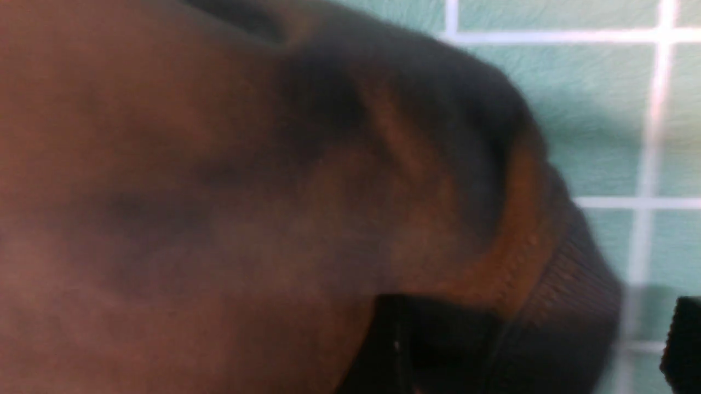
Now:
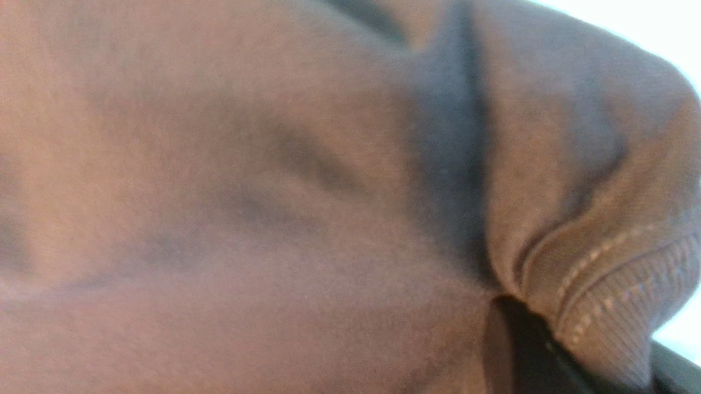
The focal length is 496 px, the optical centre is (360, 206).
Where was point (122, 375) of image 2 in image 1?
out of view
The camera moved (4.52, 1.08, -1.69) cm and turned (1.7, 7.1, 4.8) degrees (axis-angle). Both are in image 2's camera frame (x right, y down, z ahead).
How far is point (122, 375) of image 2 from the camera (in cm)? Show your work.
In image 1: out of view, so can't triangulate
Depth ~ 15.1 cm
